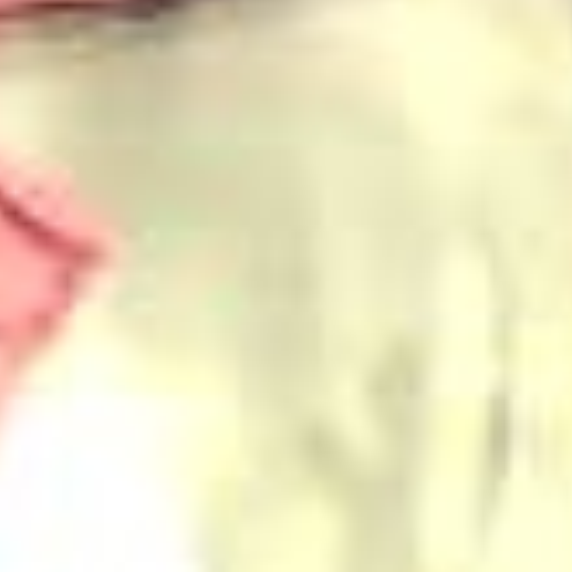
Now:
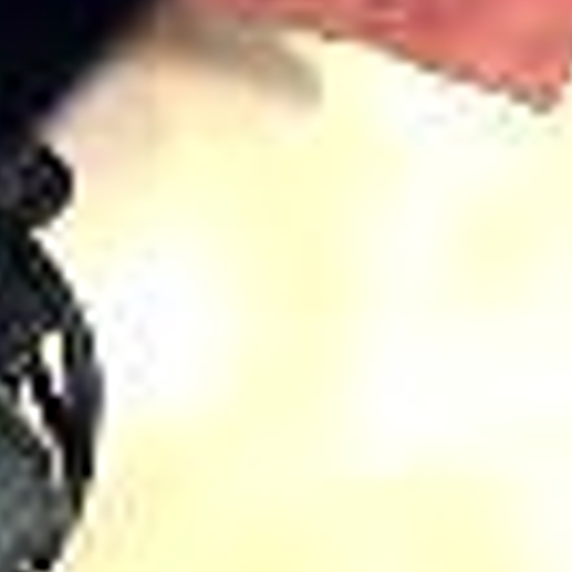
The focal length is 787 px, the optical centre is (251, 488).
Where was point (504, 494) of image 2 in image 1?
out of view
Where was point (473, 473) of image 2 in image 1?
out of view
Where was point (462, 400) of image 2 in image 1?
out of view
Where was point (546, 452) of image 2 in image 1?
out of view
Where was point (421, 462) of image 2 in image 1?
out of view
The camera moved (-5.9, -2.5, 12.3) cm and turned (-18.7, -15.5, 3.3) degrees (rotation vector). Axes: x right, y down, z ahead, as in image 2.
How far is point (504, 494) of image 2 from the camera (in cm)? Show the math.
Same point in image 1: out of view, so can't triangulate
Depth by eye: about 16.0 cm
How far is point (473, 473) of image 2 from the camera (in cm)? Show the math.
Same point in image 1: out of view, so can't triangulate
Depth by eye: about 15.5 cm
